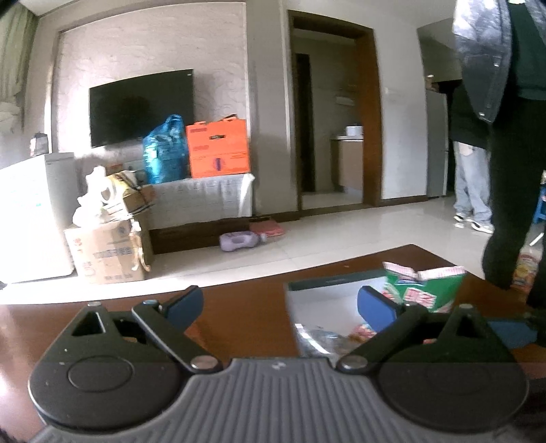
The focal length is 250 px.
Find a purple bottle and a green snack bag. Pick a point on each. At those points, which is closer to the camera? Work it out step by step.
Purple bottle: pixel (232, 242), depth ~ 178.0 cm
Green snack bag: pixel (433, 288), depth ~ 24.4 cm
Comparison: 24.4 < 178.0
Answer: green snack bag
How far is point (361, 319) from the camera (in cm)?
33.0
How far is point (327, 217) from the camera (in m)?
2.499
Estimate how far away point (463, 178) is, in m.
2.066
